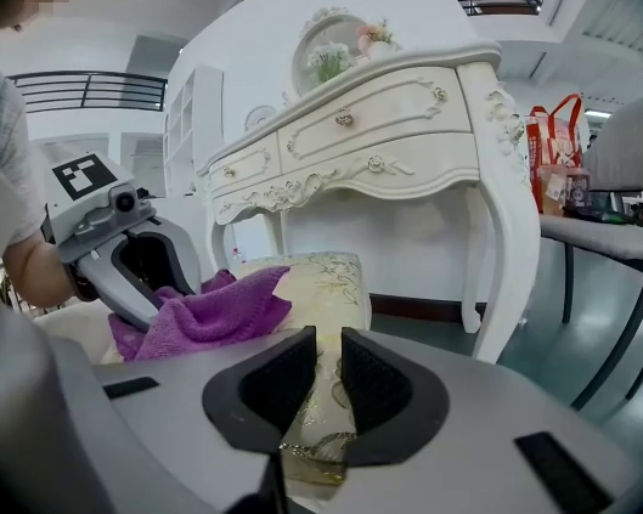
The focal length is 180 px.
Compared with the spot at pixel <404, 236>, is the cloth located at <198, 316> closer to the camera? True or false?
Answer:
true
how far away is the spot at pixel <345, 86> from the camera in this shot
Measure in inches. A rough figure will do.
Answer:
around 10 in
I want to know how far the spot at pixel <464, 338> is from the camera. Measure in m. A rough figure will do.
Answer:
around 0.56 m
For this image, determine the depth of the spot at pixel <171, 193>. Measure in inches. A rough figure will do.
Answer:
around 60 in
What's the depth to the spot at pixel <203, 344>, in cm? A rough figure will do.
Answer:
around 9 cm
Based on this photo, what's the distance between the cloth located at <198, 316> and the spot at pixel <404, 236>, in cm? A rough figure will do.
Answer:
around 74 cm
